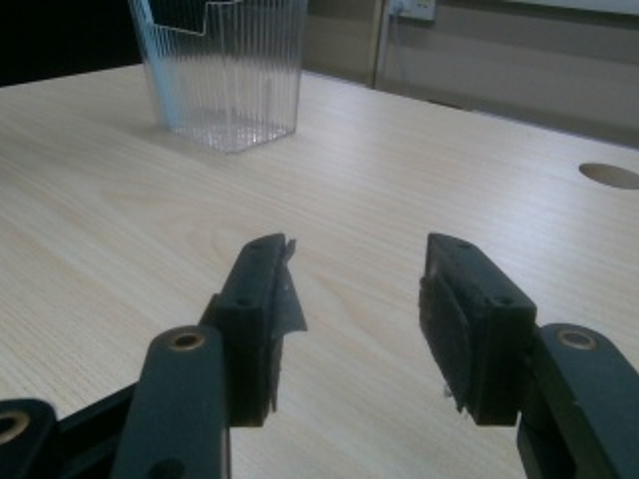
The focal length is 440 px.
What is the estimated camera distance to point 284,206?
0.272 meters

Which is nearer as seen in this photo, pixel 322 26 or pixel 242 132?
pixel 242 132

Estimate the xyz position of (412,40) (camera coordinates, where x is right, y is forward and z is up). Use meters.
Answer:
(0.329, 1.534, 0.705)

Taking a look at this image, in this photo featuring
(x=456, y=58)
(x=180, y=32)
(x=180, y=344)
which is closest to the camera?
(x=180, y=344)

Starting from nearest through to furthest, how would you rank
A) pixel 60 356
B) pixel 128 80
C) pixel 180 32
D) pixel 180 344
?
pixel 180 344
pixel 60 356
pixel 180 32
pixel 128 80

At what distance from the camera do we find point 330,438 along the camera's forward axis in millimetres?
147

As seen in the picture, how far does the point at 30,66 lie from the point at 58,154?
1.769 feet

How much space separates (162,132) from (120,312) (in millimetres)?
216

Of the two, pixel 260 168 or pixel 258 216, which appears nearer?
pixel 258 216

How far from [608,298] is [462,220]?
0.088m

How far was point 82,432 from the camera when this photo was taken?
2.44 inches

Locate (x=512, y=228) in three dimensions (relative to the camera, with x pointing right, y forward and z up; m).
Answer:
(0.117, 0.265, 0.007)

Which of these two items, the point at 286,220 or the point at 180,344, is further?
the point at 286,220

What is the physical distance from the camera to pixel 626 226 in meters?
0.276

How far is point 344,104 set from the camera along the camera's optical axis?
45.4 centimetres

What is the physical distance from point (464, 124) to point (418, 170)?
0.130 m

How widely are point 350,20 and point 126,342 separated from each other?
1672 millimetres

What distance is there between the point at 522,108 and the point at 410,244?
4.656 ft

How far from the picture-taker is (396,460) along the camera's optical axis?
0.464ft

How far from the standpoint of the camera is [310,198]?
0.282 metres

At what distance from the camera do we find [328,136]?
0.375m

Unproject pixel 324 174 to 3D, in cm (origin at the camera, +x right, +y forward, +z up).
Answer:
(0.4, 31.3, 4.7)

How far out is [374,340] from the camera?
0.184m
